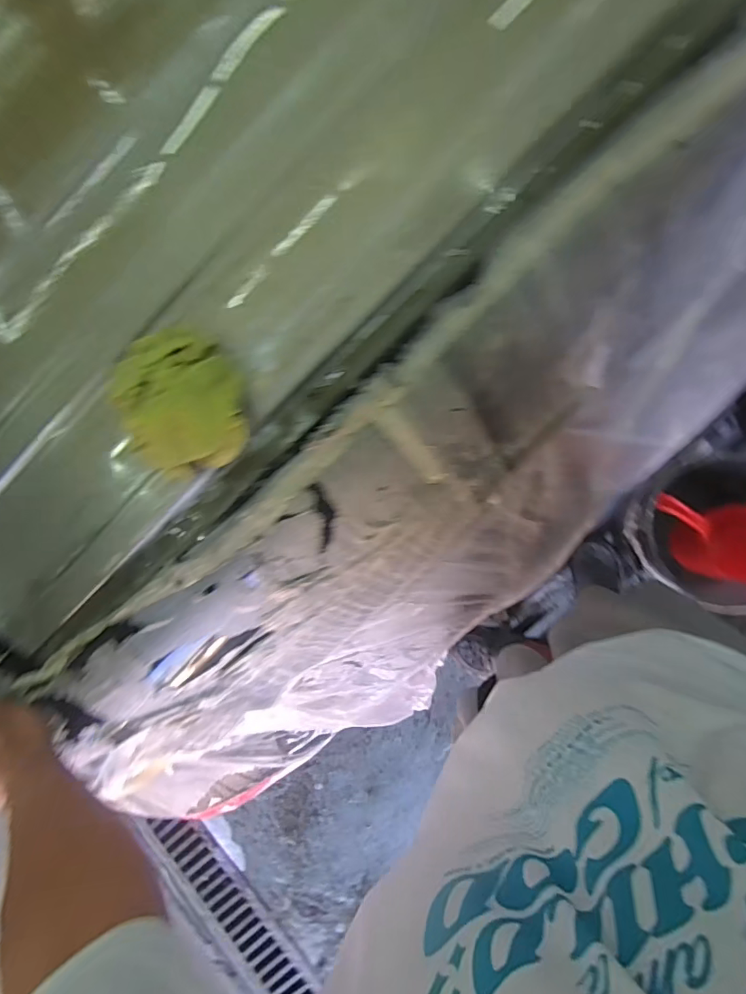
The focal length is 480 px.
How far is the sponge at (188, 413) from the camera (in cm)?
44.4
